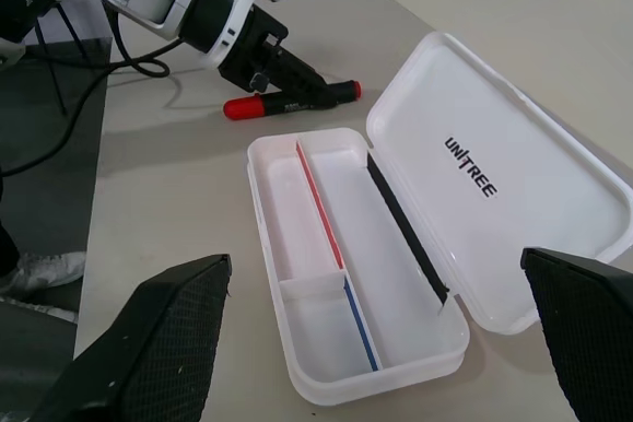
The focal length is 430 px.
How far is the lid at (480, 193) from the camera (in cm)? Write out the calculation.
Actual size ≈ 9.1 cm
Edges: (428, 253), (549, 117)
Size in pixels = √((549 - 428)² + (253 - 117)²) = 182 px
Distance = focal length × actual size / size in pixels = 430 × 9.1 / 182 = 21.5 cm
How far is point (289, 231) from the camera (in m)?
0.268
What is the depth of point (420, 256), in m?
0.248
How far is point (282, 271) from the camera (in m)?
0.244
